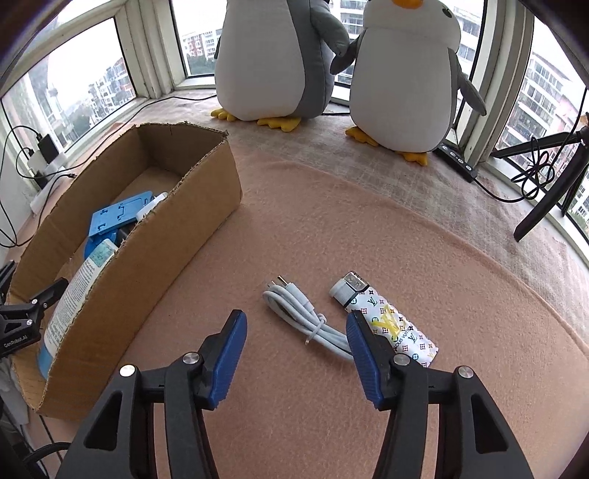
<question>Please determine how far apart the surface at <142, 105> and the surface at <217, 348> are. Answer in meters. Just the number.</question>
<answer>0.662</answer>
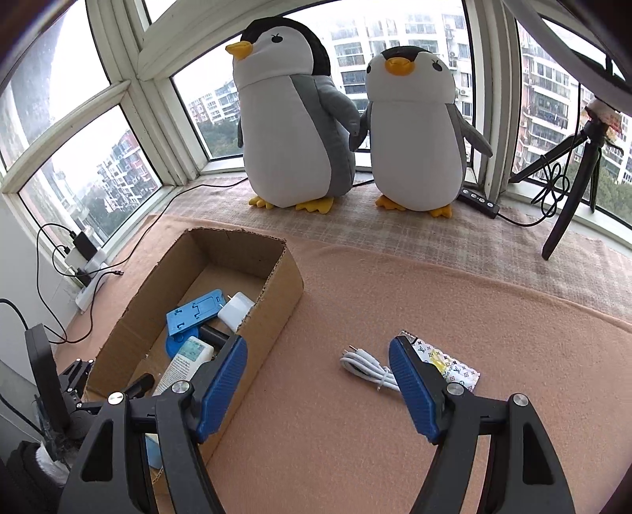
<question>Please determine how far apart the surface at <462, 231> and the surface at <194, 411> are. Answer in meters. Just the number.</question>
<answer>0.310</answer>
